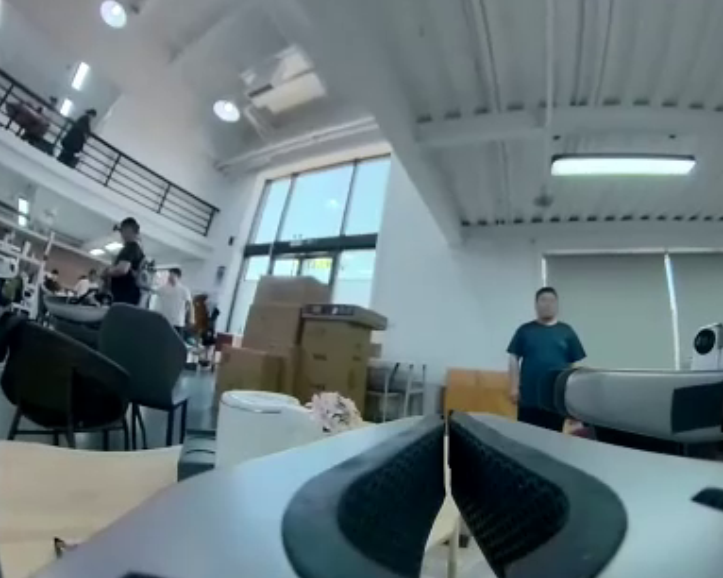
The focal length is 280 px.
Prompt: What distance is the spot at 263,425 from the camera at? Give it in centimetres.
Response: 43

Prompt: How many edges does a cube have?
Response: 12 edges

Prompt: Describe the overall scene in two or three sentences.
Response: This is a bright, high-ceilinged indoor workspace with white walls, a tall window and an upper balcony. Several people are standing around, and there are dark chairs on the left and cardboard boxes near the middle. A gripper with dark, textured fingers is in the foreground.

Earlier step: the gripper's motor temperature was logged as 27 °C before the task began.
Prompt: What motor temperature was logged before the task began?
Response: 27 °C

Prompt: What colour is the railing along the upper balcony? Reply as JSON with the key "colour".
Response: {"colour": "black"}

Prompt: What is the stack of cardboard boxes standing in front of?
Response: A tall window

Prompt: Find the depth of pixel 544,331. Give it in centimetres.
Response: 222

